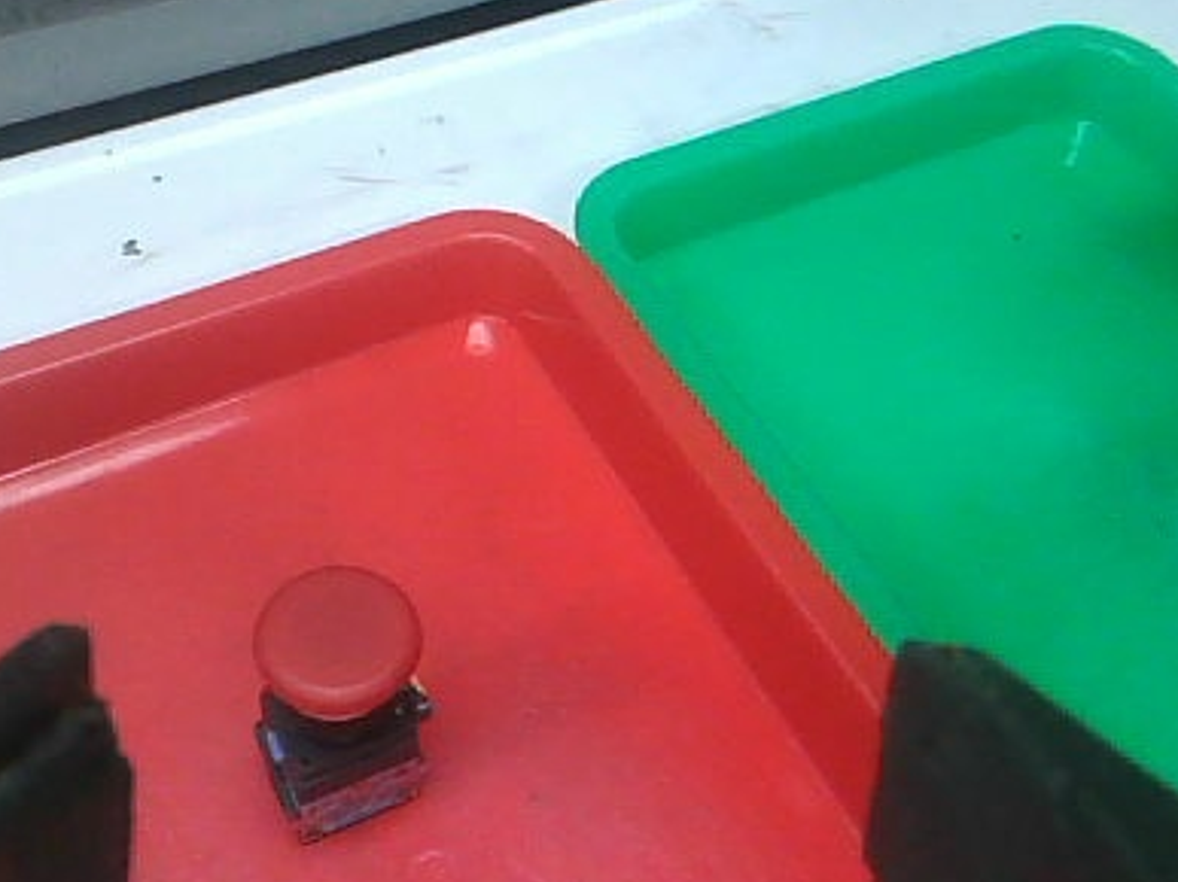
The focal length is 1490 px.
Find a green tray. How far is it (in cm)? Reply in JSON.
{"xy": [1097, 396], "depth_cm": 50.3}
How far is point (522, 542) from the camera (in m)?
0.45
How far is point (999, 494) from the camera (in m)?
0.47
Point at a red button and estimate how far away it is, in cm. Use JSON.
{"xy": [339, 640], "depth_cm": 33.6}
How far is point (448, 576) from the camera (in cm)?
43.9
